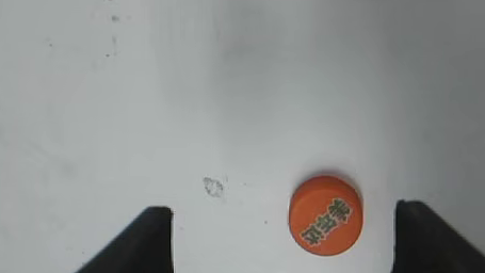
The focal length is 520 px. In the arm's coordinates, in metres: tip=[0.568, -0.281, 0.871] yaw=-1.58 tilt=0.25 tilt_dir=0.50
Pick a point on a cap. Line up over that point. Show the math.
Cap: at (324, 215)
Spot straight below the gripper: (307, 155)
Gap right in the picture ~ 0.007 m
Gap up in the picture ~ -0.021 m
Picture right, in the arm's axes = (cos(yaw), sin(yaw)) = (cos(-1.58), sin(-1.58)) = (-0.009, -1.000)
Picture up, in the arm's axes = (-sin(yaw), cos(yaw)) = (1.000, -0.009)
Move = gap right * picture right + gap up * picture up = 0.007 * (-0.009, -1.000) + (-0.021) * (1.000, -0.009) = (-0.021, -0.007) m
Target = tip + move = (0.568, -0.281) + (-0.021, -0.007) = (0.547, -0.288) m
Distance to move = sqrt((-0.021)**2 + (-0.007)**2) = 0.022 m
Lined up to begin with (within 0.02 m)? 0.022 >= 0.02, so no
